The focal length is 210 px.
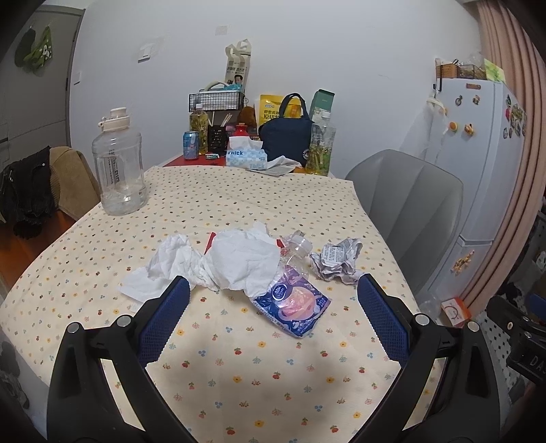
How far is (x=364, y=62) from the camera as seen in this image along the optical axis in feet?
2.757

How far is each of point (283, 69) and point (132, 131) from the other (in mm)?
877

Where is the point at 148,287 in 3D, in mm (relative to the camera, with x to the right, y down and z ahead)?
(-163, 92, 230)

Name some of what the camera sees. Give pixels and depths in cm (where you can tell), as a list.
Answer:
- big clear water jug [119, 164]
- crumpled printed paper ball [336, 261]: 27.1 cm
- clear crushed plastic bottle [295, 250]

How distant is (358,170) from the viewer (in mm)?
748

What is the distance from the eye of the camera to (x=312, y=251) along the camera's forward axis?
1.122 feet

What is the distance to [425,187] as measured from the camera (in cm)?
57.1

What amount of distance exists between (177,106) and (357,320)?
1227mm

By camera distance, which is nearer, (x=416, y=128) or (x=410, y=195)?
(x=410, y=195)

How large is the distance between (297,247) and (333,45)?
113.9 cm

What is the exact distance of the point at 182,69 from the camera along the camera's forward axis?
86.3 centimetres

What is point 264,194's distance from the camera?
1.730 ft

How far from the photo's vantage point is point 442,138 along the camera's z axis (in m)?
0.840

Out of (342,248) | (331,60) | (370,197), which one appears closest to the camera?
(342,248)

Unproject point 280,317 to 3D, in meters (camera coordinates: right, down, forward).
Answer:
(0.008, 0.101, 0.198)

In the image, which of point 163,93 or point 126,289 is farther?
point 163,93

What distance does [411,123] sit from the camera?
3.215ft

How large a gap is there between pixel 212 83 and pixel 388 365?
118.7cm
